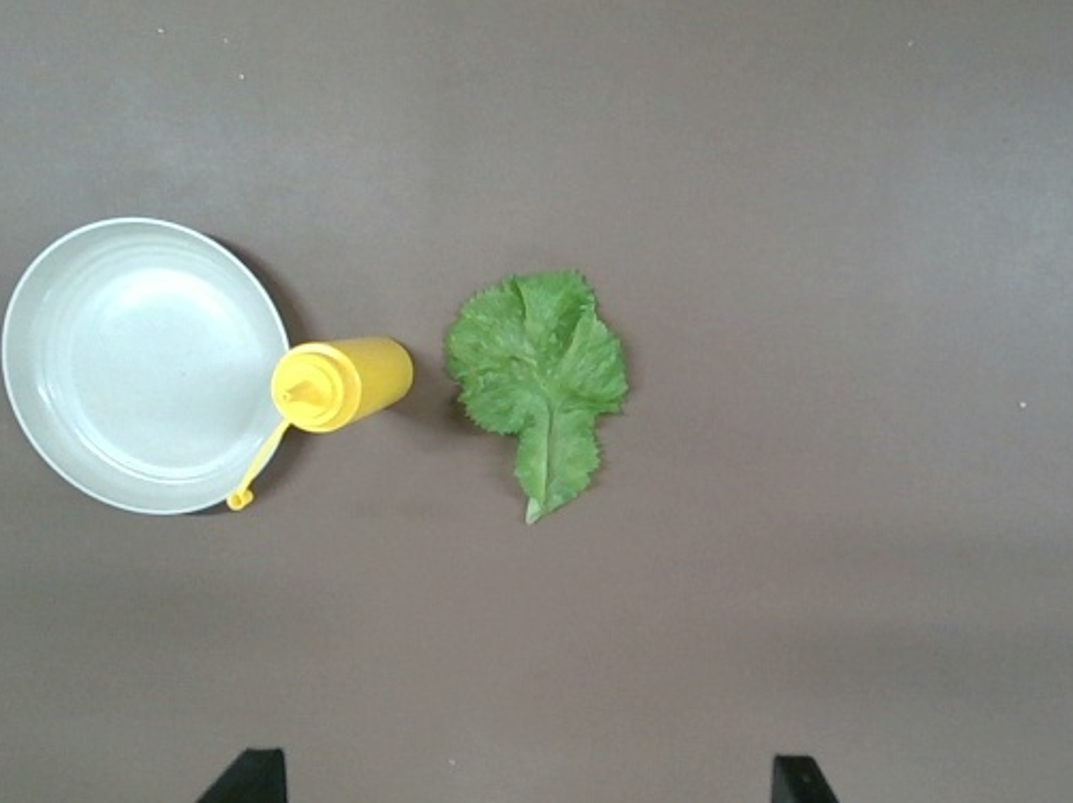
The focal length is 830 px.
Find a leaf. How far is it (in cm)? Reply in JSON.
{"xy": [535, 361], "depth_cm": 55.3}
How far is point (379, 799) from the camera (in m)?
0.636
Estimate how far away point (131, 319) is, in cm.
56.5
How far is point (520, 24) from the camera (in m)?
0.528
